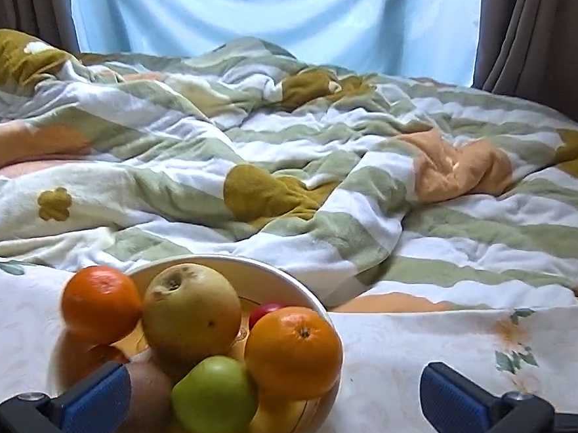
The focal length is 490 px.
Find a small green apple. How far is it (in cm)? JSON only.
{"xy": [216, 398], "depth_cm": 27.4}
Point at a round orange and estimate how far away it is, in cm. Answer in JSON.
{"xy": [99, 300], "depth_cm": 30.8}
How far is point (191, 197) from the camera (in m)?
0.773
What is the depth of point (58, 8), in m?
1.306
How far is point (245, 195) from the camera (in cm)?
75.4
